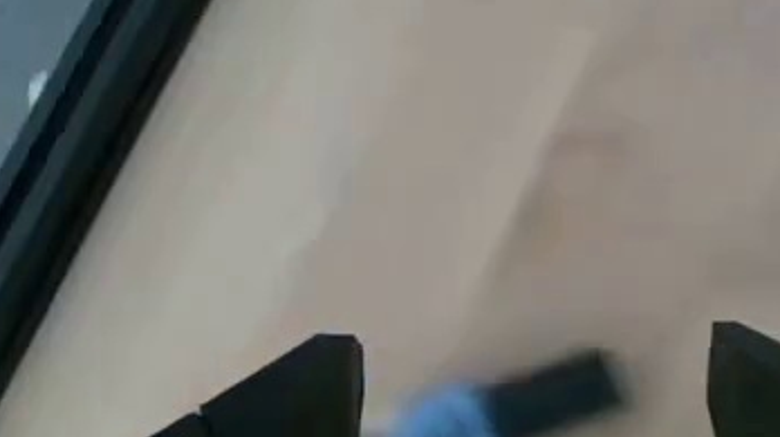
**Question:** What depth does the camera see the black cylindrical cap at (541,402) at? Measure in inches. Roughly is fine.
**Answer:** 6

